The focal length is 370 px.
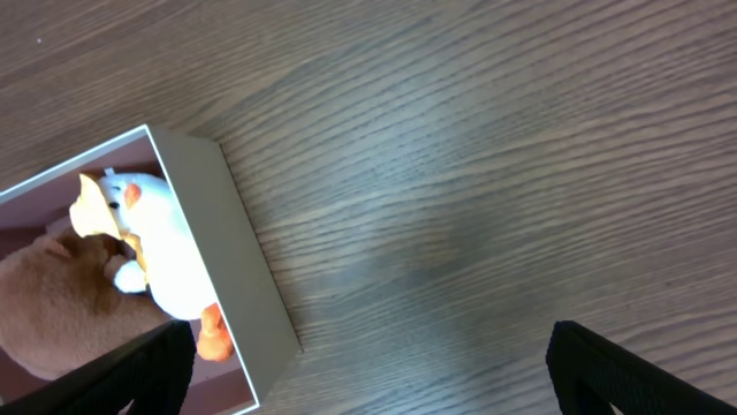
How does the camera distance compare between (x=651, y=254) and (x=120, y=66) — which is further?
(x=120, y=66)

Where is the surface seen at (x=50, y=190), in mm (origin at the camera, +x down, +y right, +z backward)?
(-11, -231, -271)

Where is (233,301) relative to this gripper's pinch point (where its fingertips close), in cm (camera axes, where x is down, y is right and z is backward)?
(2.7, -8.6, -14.9)

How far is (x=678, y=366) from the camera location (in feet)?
0.931

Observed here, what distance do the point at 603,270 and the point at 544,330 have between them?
66 millimetres

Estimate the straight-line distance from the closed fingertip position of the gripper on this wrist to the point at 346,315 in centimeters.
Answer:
22.7

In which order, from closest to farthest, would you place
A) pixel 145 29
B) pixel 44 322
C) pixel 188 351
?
pixel 188 351 → pixel 44 322 → pixel 145 29

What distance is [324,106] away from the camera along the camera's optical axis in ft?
1.020

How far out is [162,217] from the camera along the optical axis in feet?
0.879

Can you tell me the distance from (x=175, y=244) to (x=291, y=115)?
136 millimetres

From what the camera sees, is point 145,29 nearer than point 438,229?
No

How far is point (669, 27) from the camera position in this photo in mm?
278

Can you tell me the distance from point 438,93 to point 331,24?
0.106 m

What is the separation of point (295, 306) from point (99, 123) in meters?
0.243

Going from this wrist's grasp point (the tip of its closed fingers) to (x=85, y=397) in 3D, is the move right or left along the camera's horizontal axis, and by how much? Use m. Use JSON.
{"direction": "left", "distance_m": 0.047}

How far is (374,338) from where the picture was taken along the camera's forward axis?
1.021ft

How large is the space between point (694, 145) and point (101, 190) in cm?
43.7

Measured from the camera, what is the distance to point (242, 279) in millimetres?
268

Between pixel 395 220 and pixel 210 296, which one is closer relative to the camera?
pixel 210 296

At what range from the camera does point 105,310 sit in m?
0.276

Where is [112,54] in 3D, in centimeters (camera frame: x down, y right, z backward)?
(-13.6, -22.8, -33.3)

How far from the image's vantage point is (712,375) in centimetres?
28.1

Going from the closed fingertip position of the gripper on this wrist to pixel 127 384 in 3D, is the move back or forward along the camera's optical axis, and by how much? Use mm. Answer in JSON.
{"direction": "back", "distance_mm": 22}

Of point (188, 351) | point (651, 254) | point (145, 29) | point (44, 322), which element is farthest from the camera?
point (145, 29)

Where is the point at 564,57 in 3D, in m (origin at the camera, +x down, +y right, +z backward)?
(-0.115, 0.155, -0.287)

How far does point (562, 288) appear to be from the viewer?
292 mm

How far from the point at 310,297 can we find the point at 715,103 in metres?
0.346
